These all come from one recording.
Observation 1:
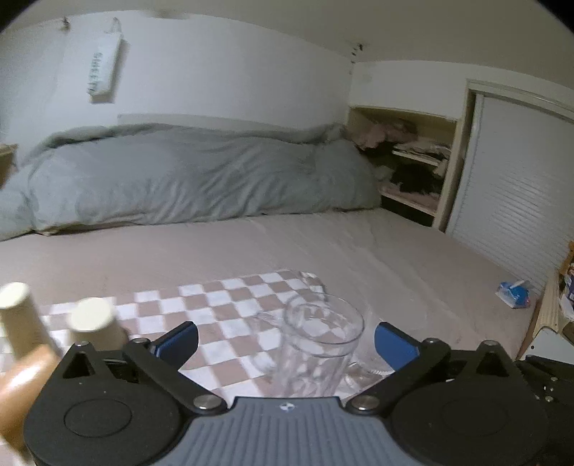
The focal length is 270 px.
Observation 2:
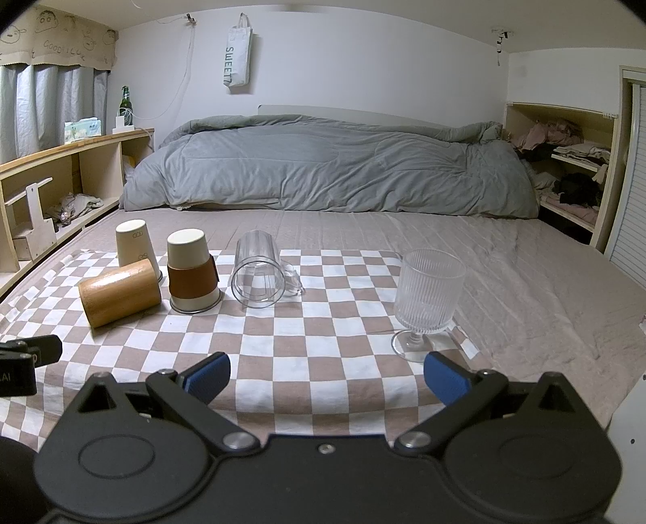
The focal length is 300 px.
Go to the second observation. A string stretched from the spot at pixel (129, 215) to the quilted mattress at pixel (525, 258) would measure 1379 mm.
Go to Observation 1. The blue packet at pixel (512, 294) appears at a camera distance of 632 mm.
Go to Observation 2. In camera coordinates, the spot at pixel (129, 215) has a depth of 913 mm.
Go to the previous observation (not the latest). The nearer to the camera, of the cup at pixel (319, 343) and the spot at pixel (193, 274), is the cup at pixel (319, 343).
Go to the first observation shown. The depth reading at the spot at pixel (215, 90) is 1106 mm.
